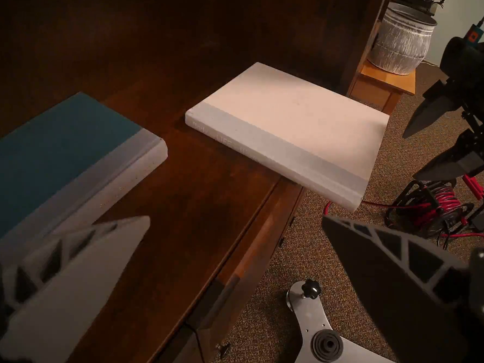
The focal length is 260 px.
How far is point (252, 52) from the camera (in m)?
0.52
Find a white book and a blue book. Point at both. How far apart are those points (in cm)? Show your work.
White book: pixel (309, 133), depth ≈ 34.2 cm
Blue book: pixel (62, 168), depth ≈ 25.4 cm
Difference across the image ≈ 27.6 cm
Depth difference = 34.2 − 25.4 = 8.8 cm
Total distance = √(difference across the image² + depth difference²) = √(27.6² + 8.8²) = 29.0 cm
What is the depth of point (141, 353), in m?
0.18
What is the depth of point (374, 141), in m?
0.34
